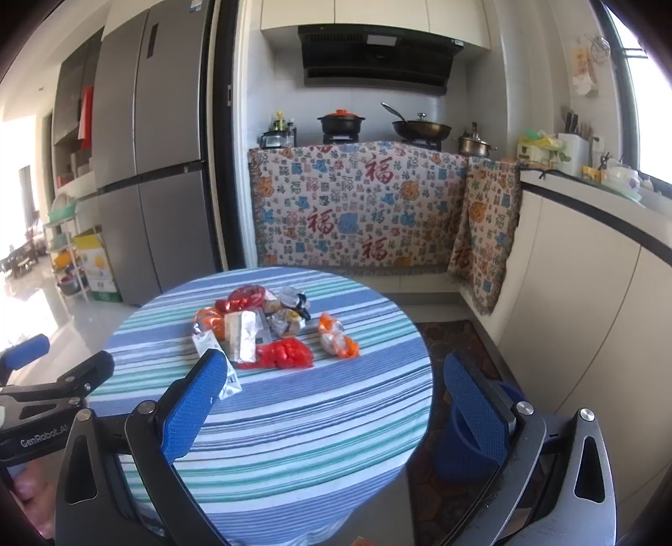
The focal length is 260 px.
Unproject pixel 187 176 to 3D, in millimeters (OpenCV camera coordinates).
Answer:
(-661, -468, 989)

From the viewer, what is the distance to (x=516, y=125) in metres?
0.91

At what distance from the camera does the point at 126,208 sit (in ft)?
3.47

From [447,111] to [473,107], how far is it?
20.0cm

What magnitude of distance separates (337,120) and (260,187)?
21.37 inches

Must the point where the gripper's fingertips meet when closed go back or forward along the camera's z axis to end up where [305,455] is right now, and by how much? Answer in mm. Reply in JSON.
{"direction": "forward", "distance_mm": 143}

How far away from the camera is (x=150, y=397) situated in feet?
1.06

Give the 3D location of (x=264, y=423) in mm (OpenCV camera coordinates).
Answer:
(-95, 200, 313)

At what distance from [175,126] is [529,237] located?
1.52 metres

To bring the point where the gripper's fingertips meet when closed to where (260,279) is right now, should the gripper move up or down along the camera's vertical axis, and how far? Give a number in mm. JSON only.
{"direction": "up", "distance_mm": 36}

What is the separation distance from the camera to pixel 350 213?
1093 millimetres

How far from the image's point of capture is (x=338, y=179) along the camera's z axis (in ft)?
3.38

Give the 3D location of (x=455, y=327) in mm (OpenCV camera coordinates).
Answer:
(614, 243, 1186)

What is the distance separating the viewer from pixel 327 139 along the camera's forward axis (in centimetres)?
123.3

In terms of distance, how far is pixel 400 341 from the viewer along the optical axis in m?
0.46

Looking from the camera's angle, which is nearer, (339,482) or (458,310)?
(339,482)

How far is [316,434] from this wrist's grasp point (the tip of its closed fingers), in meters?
0.24

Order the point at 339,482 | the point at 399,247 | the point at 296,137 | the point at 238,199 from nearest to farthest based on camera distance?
the point at 339,482, the point at 238,199, the point at 399,247, the point at 296,137

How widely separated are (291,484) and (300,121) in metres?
1.74

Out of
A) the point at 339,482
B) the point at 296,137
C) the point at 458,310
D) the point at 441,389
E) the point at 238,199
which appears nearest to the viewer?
the point at 339,482

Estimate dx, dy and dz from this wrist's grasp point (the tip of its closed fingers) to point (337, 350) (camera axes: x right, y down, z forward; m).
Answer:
(0.006, 0.081, 0.287)

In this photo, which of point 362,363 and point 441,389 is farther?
point 441,389

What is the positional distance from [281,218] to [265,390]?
882mm

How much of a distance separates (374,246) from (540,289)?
0.73 meters

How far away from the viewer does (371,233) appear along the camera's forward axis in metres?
1.13

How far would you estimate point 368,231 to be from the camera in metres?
1.13

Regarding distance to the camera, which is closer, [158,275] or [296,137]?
[158,275]
